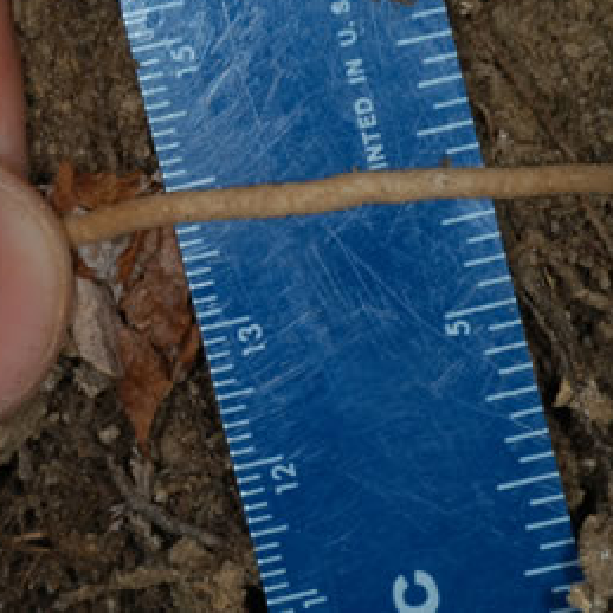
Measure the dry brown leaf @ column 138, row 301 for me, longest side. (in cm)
approximately 2.0 cm
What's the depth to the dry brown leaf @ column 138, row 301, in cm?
approximately 11.8 cm
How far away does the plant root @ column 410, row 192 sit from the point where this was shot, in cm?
approximately 11.2 cm
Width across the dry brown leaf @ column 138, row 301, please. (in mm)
approximately 8 mm
